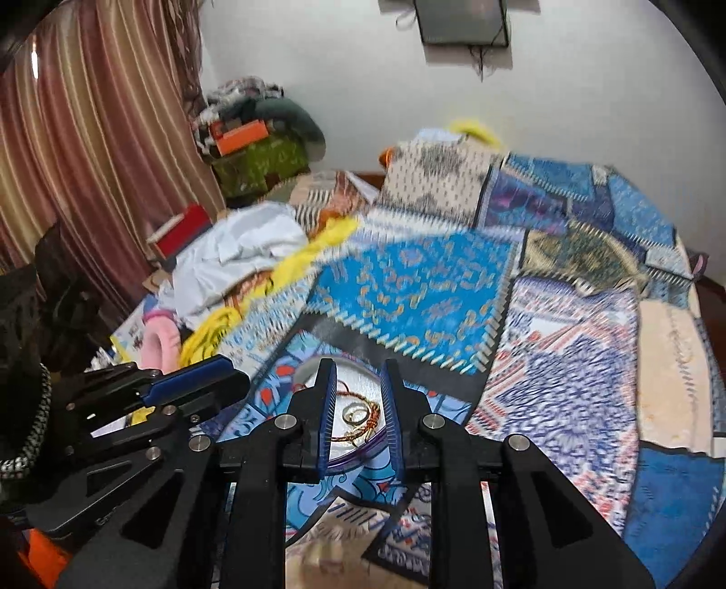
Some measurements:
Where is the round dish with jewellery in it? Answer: The round dish is on the patchwork bedspread.
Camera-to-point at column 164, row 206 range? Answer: 138.7 centimeters
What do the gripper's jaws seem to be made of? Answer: Black plastic
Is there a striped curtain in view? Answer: Yes, on the left.
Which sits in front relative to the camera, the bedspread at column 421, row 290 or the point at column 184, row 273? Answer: the bedspread at column 421, row 290
